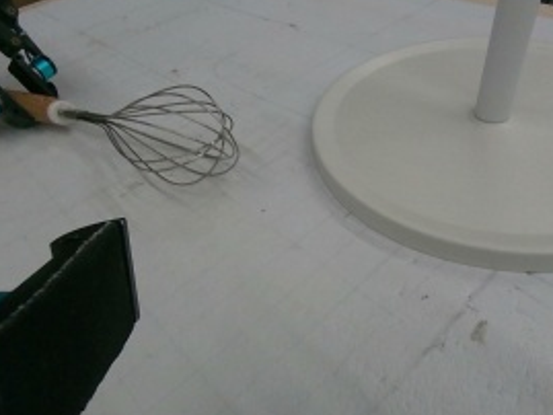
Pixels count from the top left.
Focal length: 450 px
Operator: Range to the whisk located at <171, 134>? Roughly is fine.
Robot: 0.30 m
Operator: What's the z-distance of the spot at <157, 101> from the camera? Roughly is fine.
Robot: 0.34 m
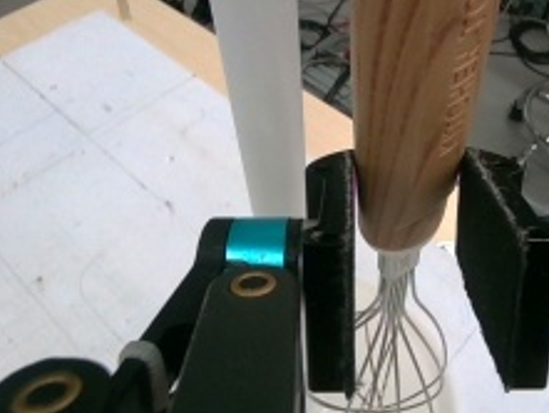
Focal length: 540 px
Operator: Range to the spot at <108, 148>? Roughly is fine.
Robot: 0.56 m
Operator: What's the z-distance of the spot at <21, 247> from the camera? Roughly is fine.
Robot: 0.50 m
